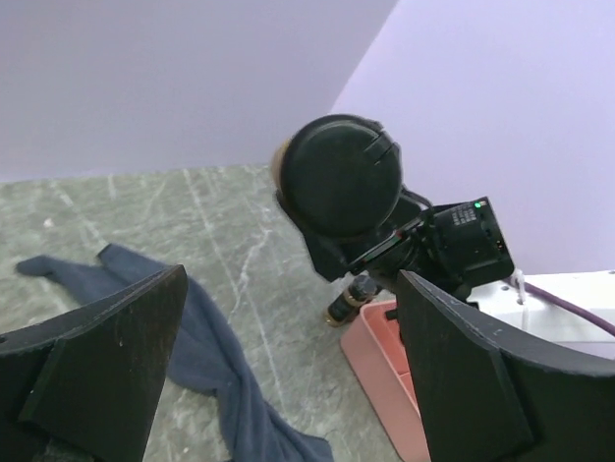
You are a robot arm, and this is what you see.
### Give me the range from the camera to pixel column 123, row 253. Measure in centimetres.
54.1

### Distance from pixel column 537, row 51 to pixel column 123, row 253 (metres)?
0.758

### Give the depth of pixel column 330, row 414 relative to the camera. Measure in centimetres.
54.6

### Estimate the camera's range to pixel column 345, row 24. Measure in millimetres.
755

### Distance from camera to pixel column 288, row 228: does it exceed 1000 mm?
Nope

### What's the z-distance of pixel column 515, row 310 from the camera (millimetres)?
347

